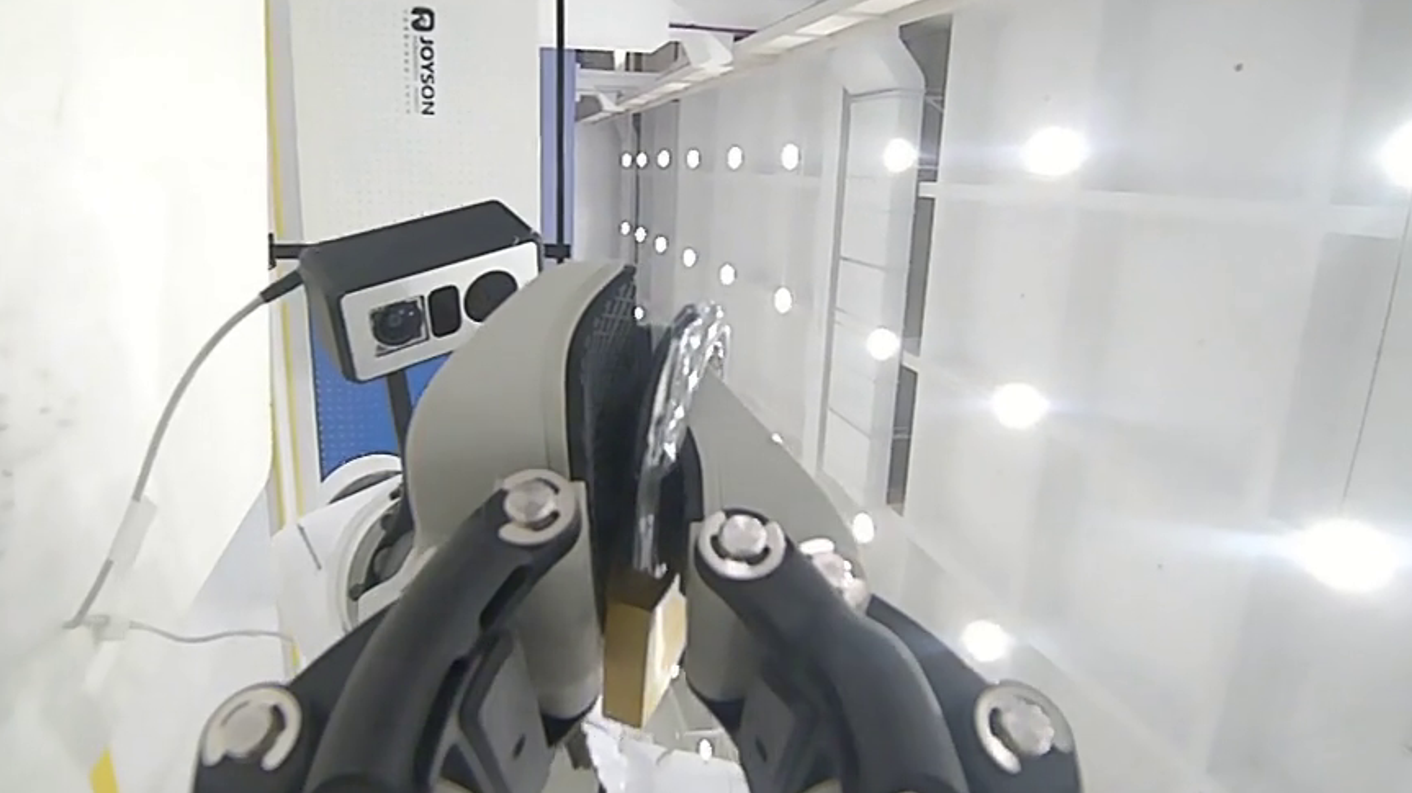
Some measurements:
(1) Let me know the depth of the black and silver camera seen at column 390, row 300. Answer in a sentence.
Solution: Relative to the camera, the black and silver camera seen at column 390, row 300 sits at a depth of 22.1 cm.
